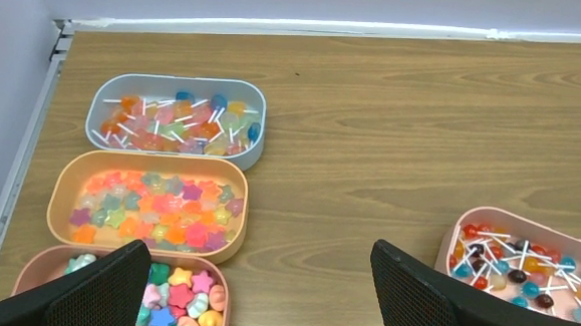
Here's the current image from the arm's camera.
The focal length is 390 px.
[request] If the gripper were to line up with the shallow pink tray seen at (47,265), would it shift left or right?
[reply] left
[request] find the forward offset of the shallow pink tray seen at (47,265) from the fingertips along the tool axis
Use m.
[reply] 0.105
